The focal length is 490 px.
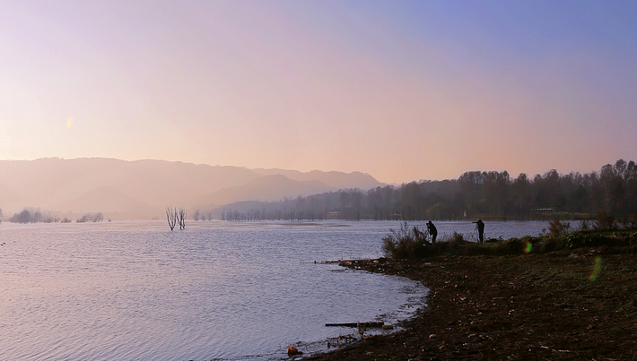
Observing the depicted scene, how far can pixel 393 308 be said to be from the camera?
19.5m

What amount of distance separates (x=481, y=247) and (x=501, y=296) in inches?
634

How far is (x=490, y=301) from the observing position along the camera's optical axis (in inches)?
712

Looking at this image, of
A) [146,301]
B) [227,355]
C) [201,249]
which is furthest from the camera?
[201,249]

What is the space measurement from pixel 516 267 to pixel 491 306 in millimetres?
9763

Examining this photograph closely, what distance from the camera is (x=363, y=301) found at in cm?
2175

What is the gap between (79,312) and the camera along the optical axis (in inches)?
806

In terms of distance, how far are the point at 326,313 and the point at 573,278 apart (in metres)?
9.51

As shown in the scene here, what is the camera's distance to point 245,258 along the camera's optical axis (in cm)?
4905

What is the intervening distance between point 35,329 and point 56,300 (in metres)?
7.17

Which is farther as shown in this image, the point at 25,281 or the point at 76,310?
the point at 25,281

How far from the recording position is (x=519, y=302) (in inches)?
664

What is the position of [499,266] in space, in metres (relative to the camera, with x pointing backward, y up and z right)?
(-27.41, -4.71, 9.84)

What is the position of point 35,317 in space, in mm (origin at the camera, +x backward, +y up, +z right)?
(-19462, -5575, -11469)

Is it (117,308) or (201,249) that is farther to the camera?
(201,249)

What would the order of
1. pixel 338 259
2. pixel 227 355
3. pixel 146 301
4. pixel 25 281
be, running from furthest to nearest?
pixel 338 259 > pixel 25 281 > pixel 146 301 > pixel 227 355

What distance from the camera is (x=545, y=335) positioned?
463 inches

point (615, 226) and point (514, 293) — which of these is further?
point (615, 226)

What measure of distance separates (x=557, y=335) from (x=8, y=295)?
26.7m

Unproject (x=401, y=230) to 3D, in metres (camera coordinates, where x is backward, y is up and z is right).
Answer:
(-42.34, -4.31, 7.04)

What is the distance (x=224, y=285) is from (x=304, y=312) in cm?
1035

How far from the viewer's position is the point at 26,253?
6140 centimetres

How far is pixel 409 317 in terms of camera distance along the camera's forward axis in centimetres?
1711
